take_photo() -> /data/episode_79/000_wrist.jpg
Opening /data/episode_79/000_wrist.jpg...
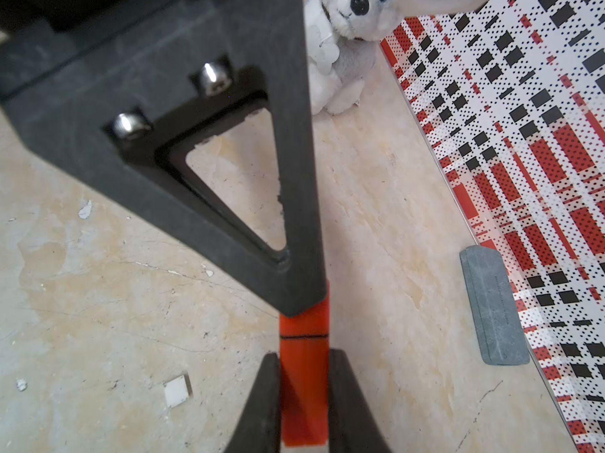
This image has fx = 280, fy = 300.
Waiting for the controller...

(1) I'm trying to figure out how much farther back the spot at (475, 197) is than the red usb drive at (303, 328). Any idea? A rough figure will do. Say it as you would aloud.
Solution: Forty-five centimetres
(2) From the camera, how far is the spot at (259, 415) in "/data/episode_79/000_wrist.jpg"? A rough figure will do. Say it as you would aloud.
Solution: Seven centimetres
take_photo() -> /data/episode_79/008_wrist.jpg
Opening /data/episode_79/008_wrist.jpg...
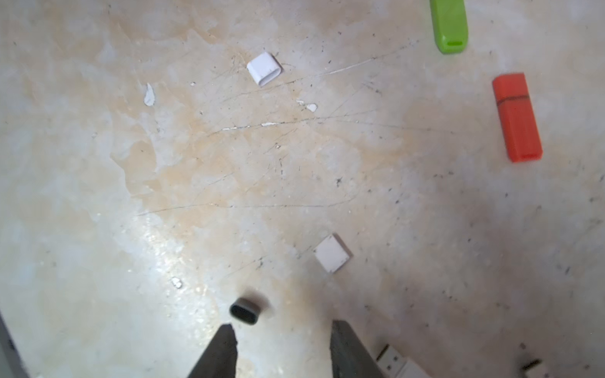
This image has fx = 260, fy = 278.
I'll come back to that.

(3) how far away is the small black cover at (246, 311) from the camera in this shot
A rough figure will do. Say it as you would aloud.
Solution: Fifteen centimetres
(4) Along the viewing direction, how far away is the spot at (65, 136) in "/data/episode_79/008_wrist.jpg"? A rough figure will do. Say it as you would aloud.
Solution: Seventeen centimetres
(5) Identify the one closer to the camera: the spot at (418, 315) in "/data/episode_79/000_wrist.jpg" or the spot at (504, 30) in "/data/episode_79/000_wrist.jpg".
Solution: The spot at (418, 315) in "/data/episode_79/000_wrist.jpg"
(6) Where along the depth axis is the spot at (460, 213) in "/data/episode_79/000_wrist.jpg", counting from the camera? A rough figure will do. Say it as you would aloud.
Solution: Fifty-one centimetres
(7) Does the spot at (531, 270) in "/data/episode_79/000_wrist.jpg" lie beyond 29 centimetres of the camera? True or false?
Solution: True
